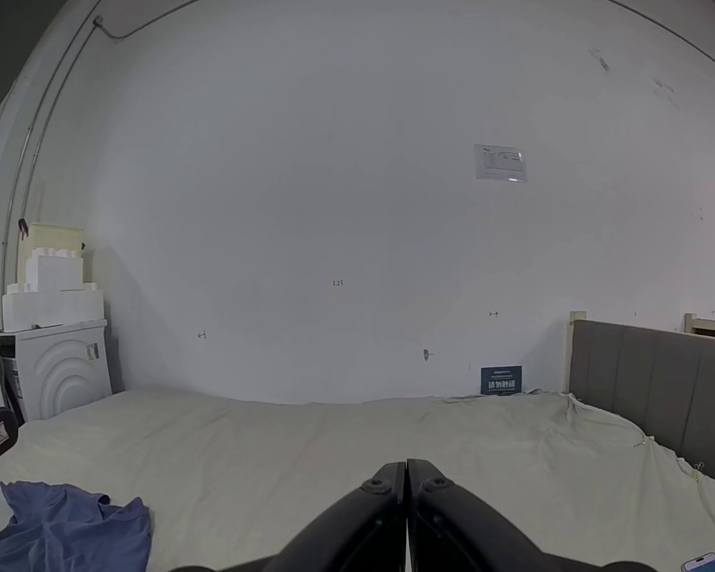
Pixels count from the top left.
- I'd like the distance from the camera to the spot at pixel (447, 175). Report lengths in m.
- Maybe 1.17 m.
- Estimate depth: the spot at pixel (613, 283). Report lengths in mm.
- 1044 mm from the camera.
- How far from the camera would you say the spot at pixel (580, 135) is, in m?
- I'd say 1.09 m.
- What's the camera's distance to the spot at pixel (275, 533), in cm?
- About 40 cm from the camera.
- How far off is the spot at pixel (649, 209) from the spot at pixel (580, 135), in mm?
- I'd say 506 mm.
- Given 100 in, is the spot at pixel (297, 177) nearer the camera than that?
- yes
